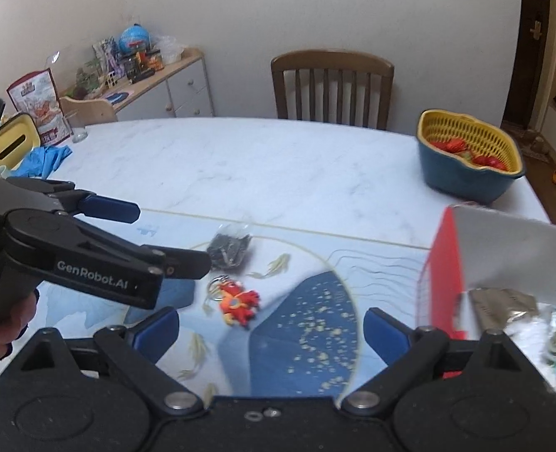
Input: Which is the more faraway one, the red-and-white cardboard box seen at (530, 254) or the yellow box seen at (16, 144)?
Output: It would be the yellow box.
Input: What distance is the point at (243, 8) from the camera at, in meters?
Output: 1.00 meters.
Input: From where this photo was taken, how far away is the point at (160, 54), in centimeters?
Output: 104 centimeters, roughly.
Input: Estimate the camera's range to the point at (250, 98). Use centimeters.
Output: 129 centimeters or so.
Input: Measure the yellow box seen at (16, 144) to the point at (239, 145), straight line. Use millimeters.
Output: Just about 632 millimeters.
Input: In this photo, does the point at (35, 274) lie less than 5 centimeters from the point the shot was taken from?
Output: no
